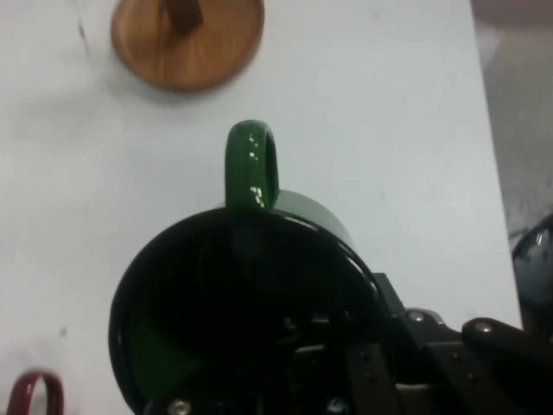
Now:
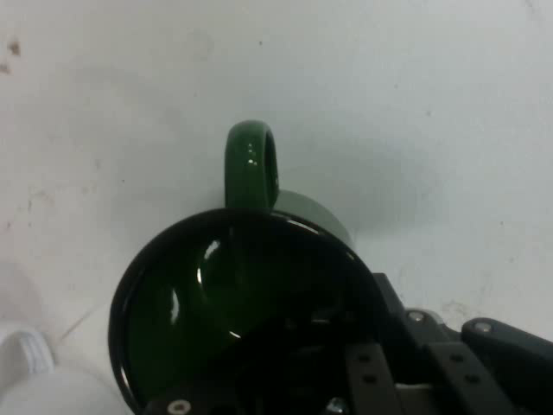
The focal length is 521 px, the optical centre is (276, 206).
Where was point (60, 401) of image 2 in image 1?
out of view
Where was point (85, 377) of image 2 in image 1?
out of view
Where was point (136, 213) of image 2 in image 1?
out of view
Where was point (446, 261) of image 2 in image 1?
out of view
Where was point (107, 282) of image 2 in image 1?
out of view
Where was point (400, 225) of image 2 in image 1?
out of view
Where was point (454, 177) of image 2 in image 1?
out of view
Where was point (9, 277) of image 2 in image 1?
out of view
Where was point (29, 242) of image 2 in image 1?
out of view
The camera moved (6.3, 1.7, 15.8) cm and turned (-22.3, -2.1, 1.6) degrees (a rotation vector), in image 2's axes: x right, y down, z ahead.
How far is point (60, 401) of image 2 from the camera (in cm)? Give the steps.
Same point in image 1: out of view, so can't triangulate
Estimated depth ≈ 25.1 cm
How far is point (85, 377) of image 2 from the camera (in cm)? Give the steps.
Same point in image 1: out of view, so can't triangulate
Estimated depth ≈ 27.0 cm
